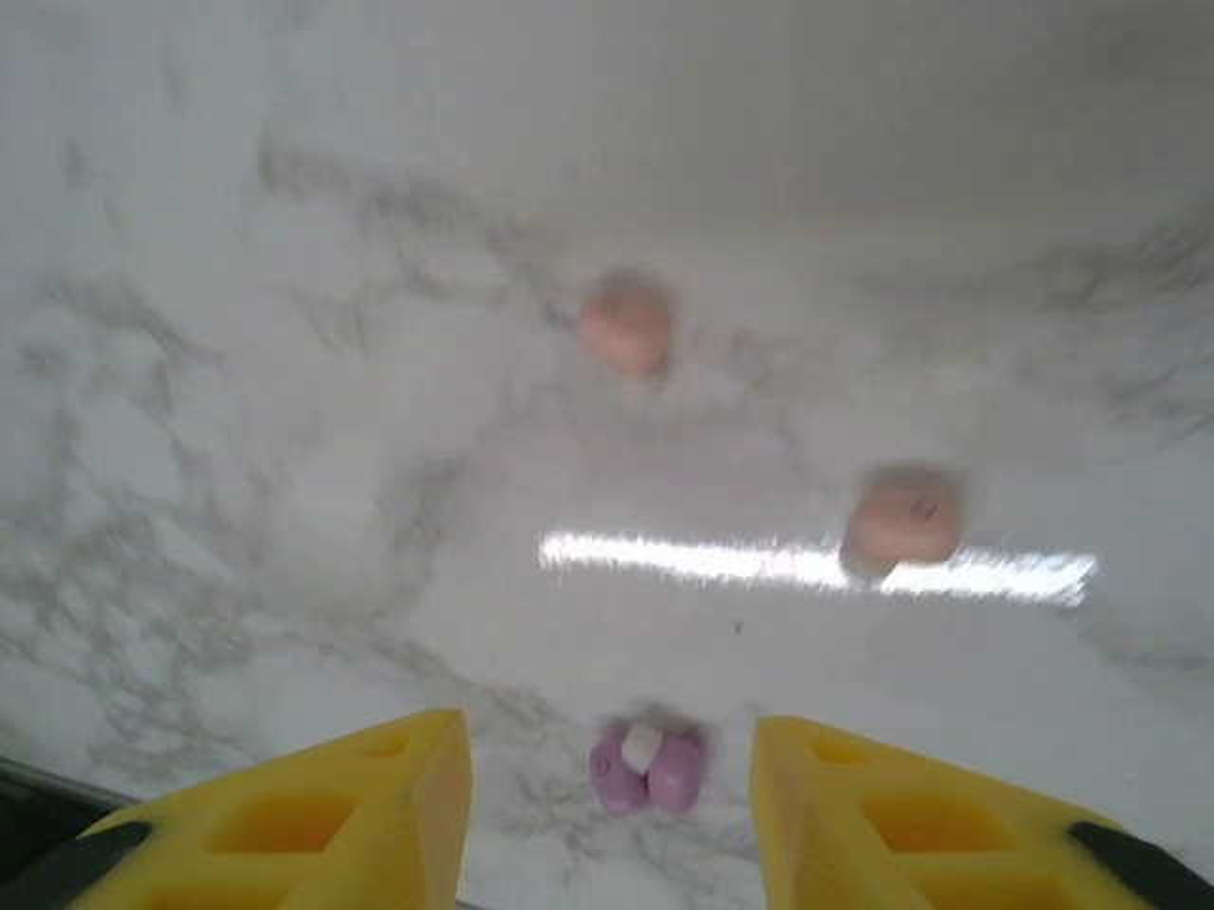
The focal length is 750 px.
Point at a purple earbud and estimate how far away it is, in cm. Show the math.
Pixel: (645, 768)
Edges: (590, 769), (702, 769)
Apparent size = 702 − 590 = 112 px
Actual size ≈ 3.2 cm
Distance = focal length × actual size ÷ apparent size = 750 × 3.2 ÷ 112 = 21.4 cm
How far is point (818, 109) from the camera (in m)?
0.148
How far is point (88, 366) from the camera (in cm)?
26.9
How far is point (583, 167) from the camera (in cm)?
17.2
